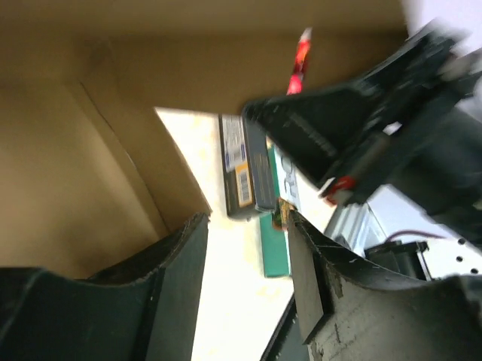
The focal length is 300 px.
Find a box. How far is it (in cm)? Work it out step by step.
Location: (246, 169)
Edges: (223, 168), (269, 163)
Size in the image = √((269 − 223)² + (168 − 163)²) = 46 px
Actual size ≈ 6.2 cm
Depth = focal length × actual size ÷ size in the image = 300 × 6.2 ÷ 46 = 40.4 cm
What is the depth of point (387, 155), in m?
0.15
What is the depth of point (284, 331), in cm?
37.1
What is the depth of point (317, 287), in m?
0.08
